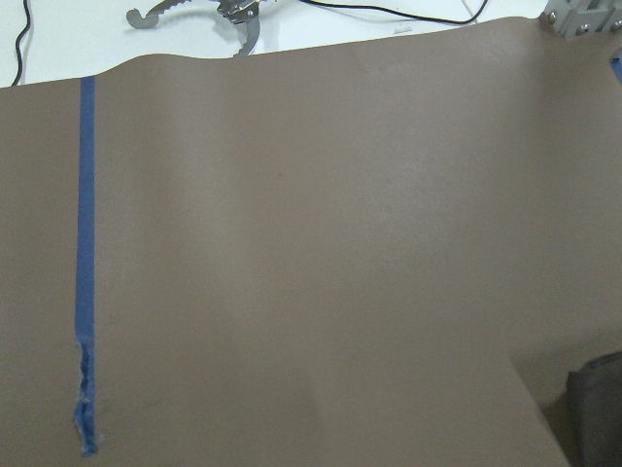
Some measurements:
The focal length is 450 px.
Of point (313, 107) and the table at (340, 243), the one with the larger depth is point (313, 107).
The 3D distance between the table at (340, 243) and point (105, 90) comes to 205 millimetres.
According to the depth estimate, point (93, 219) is 273 millimetres from the camera.
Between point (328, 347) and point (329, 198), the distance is 95 millimetres.
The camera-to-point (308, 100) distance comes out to 328 millimetres.
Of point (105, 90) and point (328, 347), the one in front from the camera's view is point (328, 347).
